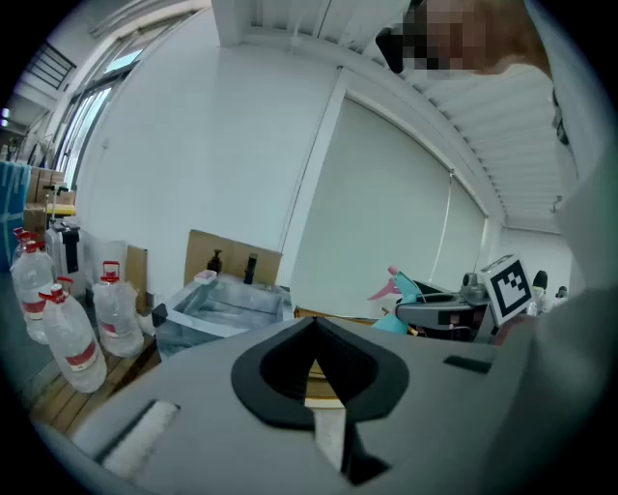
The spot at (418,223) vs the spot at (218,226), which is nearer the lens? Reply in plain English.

The spot at (218,226), it seems.

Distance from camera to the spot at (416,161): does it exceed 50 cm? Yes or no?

Yes

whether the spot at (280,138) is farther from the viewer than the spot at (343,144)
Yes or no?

No

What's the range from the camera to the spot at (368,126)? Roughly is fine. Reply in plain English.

Maybe 110 cm.

